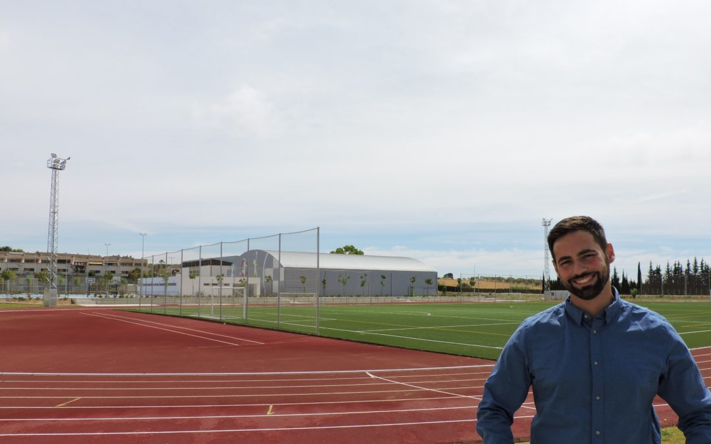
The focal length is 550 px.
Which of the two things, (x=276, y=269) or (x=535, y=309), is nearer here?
(x=276, y=269)

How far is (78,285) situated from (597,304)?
261 feet

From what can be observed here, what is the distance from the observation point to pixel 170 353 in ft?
44.4

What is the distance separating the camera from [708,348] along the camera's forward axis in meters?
13.9

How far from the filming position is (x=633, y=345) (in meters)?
1.83

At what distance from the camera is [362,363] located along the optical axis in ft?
37.8

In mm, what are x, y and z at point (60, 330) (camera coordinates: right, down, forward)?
(-11250, 4148, 20953)

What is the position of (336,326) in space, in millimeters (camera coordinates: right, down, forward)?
(-759, 4093, 21453)

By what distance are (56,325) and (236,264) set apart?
8.01 meters

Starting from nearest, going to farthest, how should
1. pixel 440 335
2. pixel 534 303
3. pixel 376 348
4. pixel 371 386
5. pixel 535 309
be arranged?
pixel 371 386, pixel 376 348, pixel 440 335, pixel 535 309, pixel 534 303

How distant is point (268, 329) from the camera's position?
20297 mm

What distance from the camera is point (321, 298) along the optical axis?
172 feet

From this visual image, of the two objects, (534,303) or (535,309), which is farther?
(534,303)

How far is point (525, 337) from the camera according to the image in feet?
6.39

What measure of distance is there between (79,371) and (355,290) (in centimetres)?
6433

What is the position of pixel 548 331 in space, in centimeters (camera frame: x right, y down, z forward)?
(67, 38, 192)

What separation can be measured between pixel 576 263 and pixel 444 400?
21.0 feet

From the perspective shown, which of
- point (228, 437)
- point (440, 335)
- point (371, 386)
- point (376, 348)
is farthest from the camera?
point (440, 335)

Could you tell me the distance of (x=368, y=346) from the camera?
1478cm

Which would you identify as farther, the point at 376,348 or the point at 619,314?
the point at 376,348

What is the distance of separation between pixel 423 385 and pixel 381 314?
21993 millimetres

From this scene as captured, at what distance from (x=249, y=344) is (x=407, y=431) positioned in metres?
9.97

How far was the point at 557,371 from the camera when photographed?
1840 mm
